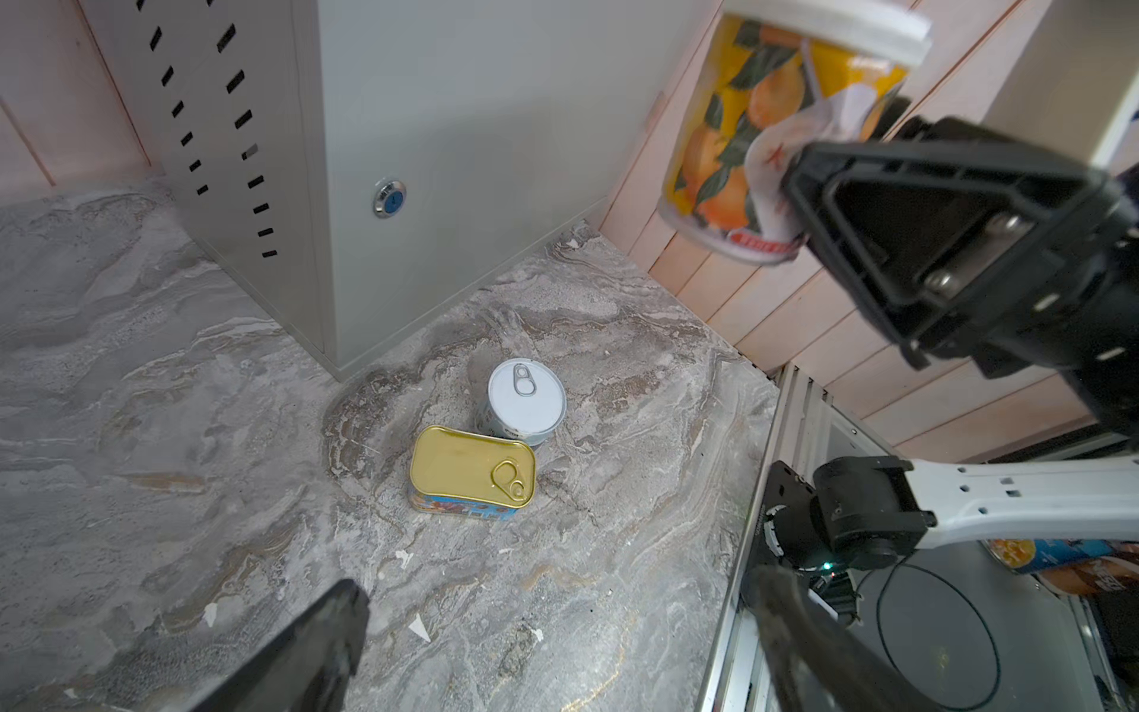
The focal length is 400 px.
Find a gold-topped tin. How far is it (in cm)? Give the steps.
Pixel: (472, 473)
Endpoints: (411, 464), (534, 487)
Apparent size = sqrt((534 - 411)^2 + (487 - 464)^2) = 125 px
Real size: about 10.0 cm
Depth = focal length * real size / apparent size = 400 * 10.0 / 125 = 32.0 cm
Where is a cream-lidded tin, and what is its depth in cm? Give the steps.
Pixel: (524, 406)
Endpoints: (487, 389), (564, 415)
Apparent size = sqrt((564 - 487)^2 + (415 - 389)^2) = 81 px
Real size: about 7.4 cm
Depth = focal length * real size / apparent size = 400 * 7.4 / 81 = 36.5 cm
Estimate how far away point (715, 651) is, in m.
0.373
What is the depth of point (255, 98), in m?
0.217
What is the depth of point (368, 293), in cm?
31.7
